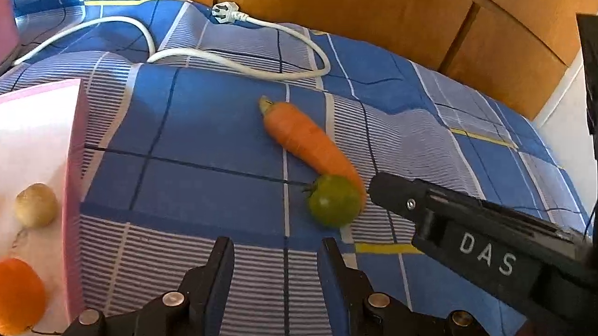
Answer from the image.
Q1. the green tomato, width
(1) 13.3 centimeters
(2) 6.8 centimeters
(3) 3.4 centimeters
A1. (3) 3.4 centimeters

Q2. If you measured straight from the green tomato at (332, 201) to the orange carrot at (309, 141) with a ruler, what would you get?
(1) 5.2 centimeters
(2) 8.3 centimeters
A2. (1) 5.2 centimeters

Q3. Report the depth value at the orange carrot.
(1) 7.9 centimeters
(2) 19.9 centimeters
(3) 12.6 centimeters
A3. (2) 19.9 centimeters

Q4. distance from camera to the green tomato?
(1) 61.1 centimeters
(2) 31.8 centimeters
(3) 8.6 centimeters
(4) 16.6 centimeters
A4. (4) 16.6 centimeters

